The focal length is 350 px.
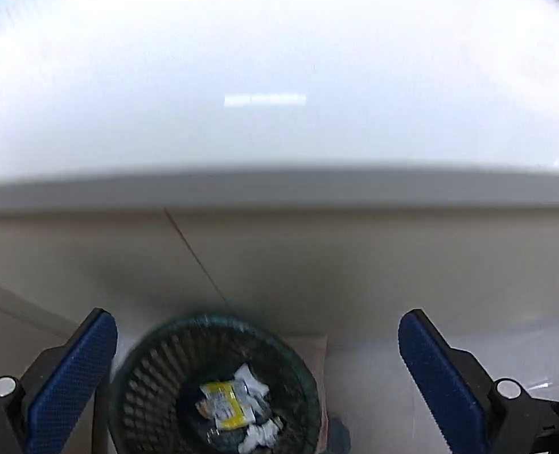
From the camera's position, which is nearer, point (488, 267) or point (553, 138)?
point (553, 138)

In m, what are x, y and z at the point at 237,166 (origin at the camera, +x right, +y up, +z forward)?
(-0.019, 0.028, 0.160)

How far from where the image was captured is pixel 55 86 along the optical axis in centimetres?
20.3

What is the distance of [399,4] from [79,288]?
507 mm

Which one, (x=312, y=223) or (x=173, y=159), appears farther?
(x=312, y=223)

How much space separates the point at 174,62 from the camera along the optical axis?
0.656ft

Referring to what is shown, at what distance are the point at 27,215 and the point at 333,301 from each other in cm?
35.0

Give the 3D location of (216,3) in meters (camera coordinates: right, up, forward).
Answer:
(-0.048, 0.179, 0.236)

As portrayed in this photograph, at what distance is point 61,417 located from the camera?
0.065 meters

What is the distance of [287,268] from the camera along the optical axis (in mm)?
324

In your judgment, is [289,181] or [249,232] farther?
[249,232]

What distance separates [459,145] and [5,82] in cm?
34.7

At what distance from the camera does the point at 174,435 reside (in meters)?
0.507

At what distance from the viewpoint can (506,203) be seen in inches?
7.08

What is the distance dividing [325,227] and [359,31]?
14.1 cm

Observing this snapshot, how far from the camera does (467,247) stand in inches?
10.90

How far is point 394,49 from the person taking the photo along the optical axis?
0.198 metres

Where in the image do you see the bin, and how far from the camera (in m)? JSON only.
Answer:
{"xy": [215, 417], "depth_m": 0.571}
